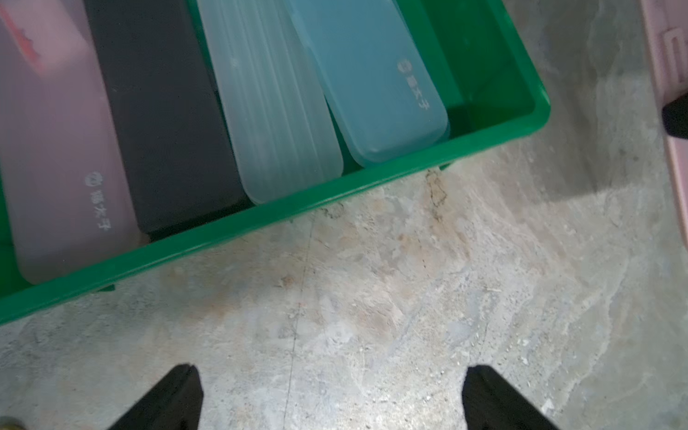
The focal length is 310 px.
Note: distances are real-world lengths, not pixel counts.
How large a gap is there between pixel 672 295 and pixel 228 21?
413 mm

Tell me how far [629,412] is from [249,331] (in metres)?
0.293

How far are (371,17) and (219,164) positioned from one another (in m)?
0.149

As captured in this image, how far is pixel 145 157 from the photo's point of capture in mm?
199

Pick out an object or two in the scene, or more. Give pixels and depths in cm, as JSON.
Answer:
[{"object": "green storage box", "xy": [228, 234], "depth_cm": 16.8}]

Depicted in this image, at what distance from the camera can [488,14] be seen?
0.225 m

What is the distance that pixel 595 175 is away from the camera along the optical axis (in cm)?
27.9

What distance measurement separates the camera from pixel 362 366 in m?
0.228

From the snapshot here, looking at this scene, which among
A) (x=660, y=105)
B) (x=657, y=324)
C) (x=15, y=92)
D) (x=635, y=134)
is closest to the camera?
(x=660, y=105)

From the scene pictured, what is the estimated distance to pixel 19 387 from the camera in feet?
0.636

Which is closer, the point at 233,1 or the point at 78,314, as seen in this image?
the point at 78,314

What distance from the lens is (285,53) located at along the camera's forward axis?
0.753ft

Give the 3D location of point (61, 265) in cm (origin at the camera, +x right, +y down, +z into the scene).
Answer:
(-17.4, 2.9, 18.5)

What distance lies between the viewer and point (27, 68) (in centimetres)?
20.1

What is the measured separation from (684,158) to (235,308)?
278mm

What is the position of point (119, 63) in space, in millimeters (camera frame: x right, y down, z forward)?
(-155, -99, 205)

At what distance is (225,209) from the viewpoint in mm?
205

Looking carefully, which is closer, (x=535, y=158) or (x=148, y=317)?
(x=148, y=317)
